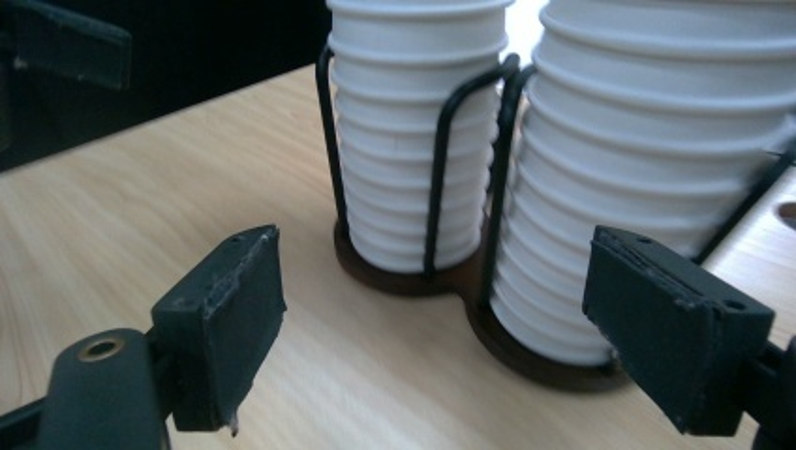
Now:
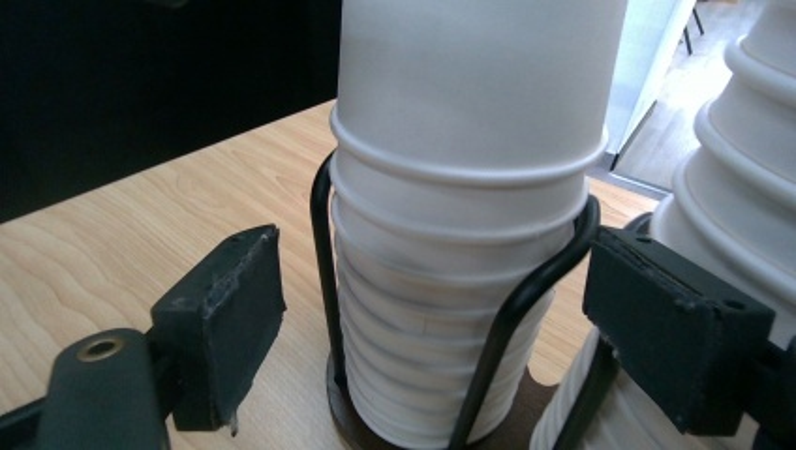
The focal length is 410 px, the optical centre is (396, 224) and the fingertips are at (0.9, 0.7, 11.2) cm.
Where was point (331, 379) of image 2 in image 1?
[338, 237]
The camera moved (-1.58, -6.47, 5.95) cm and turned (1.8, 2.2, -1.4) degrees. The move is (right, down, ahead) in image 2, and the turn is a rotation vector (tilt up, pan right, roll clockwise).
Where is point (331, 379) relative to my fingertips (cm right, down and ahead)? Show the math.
Match in image 1: (338, 237)
Lens distortion: small
Corrected for the turn = (338, 237) rotated by (-1.8, -2.2, 1.4) degrees = (321, 248)
Shift in y = 248 − 379 = -131 px
Pixels from centre = 248 − 224 = 24 px
Depth = (focal length × move down − pixels from centre × move ahead) / shift = (410 × (-6.47) − 24 × 5.95) / (-131) = (-2652.7 − 142.8) / (-131) = -2795.5 / (-131) = 21.3 cm
Right of the camera = (x − centre x) × depth / focal length = (331 − 396) × 21.3 / 410 = -3.4 cm
Down from the camera = (y − centre y) × depth / focal length = (379 − 224) × 21.3 / 410 = 8.1 cm
From the fingertips = (right, down, depth) − fingertips = (-3.4, 8.1, 21.3) − (0.9, 0.7, 11.2) = (-4.3, 7.4, 10.1) cm
Between the fingers? no
